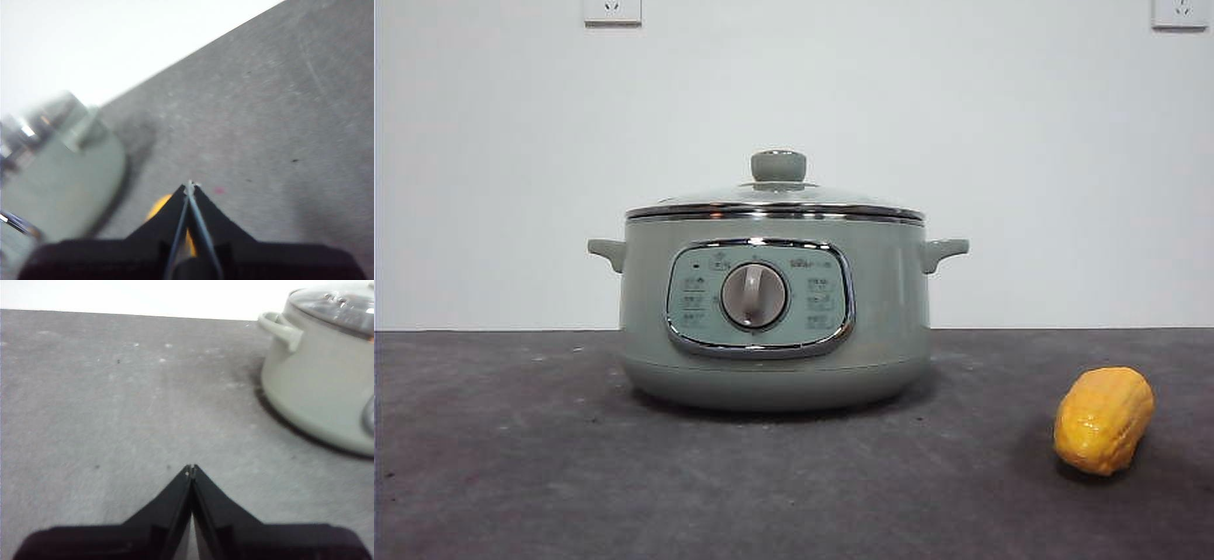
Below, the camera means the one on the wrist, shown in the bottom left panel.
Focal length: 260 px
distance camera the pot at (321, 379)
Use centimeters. Somewhere near 28.7 centimeters.
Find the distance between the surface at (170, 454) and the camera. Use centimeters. Estimated at 29.7 centimeters.
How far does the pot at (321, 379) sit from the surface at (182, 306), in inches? roughly 20.4 inches
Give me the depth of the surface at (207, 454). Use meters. Roughly 0.302 meters from the viewpoint.
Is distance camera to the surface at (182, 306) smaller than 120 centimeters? yep
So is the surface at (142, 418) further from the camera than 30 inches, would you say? nope
